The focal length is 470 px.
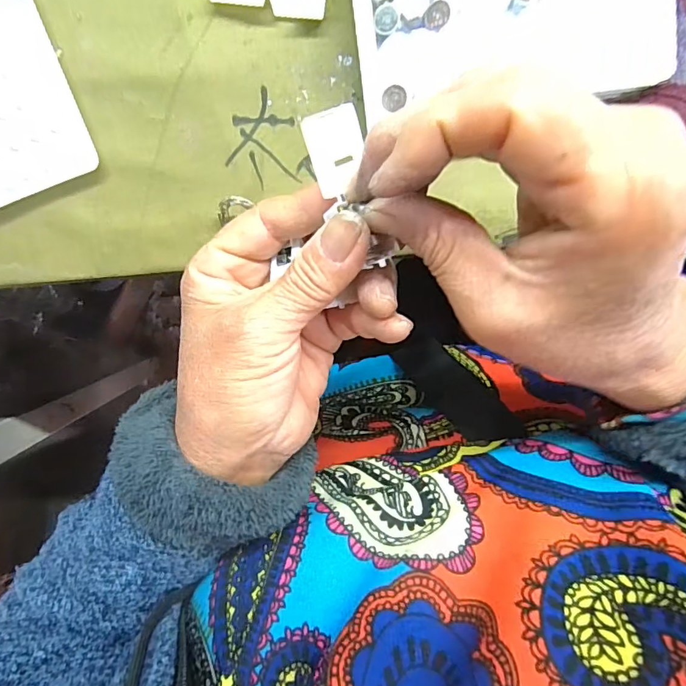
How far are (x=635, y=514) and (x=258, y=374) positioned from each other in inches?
6.12

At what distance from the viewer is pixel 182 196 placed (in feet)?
0.778

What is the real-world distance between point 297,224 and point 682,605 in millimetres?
182

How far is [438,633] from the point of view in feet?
0.589

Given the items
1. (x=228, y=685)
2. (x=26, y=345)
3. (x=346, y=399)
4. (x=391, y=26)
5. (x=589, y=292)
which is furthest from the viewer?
(x=26, y=345)

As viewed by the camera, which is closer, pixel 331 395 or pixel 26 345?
pixel 331 395

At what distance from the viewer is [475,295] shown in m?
0.157

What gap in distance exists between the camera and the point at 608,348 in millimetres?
160

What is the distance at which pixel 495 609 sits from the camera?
0.587 ft

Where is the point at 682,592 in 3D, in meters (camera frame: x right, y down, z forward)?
(0.107, 0.082, 0.169)

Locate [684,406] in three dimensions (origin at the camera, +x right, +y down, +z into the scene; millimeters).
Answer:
(118, 23, 187)

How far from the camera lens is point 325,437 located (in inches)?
11.99

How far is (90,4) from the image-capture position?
8.72 inches

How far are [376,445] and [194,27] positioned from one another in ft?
0.800

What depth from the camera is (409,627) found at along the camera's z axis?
0.178m

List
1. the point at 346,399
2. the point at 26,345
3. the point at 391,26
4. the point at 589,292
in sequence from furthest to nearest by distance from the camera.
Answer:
the point at 26,345, the point at 346,399, the point at 391,26, the point at 589,292

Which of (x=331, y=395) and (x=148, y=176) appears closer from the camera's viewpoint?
(x=148, y=176)

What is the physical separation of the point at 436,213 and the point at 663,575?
0.144m

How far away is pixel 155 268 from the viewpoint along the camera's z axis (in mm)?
244

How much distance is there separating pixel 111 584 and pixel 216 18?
0.282 metres

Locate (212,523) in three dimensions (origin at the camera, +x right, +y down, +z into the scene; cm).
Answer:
(-5.3, 7.2, 17.8)

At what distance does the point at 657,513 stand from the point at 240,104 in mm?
254

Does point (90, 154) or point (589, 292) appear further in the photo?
point (90, 154)
